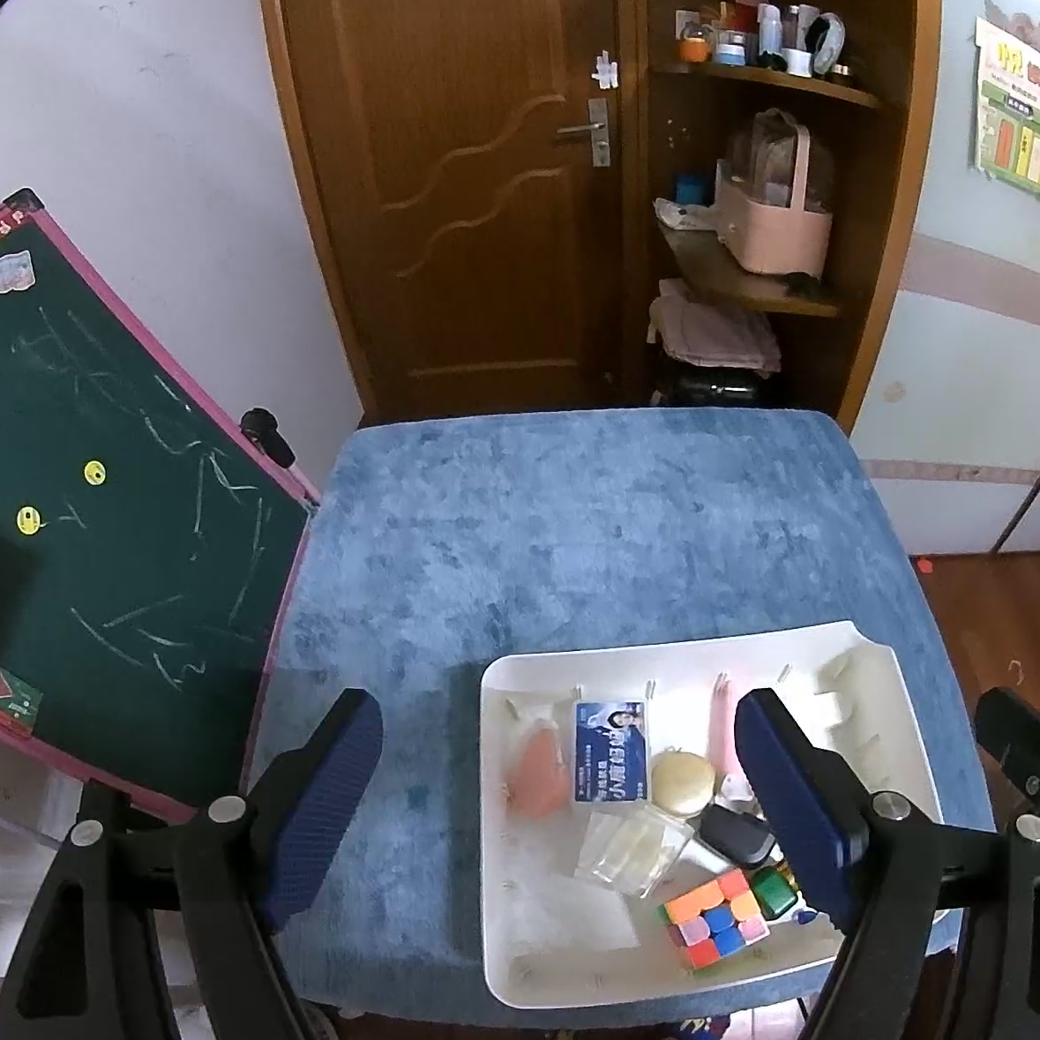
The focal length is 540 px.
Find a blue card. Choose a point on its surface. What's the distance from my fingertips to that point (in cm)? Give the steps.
Where the fingertips would meet: at (553, 694), depth ≈ 13.1 cm
Blue card: at (610, 750), depth ≈ 36.2 cm
Ahead = object depth - fingertip depth = 36.2 - 13.1 = 23.1 cm
Right of the fingertips ≈ 4.0 cm
Down from the fingertips ≈ 10.3 cm
Distance = √(ahead² + right² + down²) = √(23.1² + 4.0² + 10.3²) = 25.6 cm
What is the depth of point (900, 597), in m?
0.458
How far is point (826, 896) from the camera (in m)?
0.066
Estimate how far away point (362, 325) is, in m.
1.387
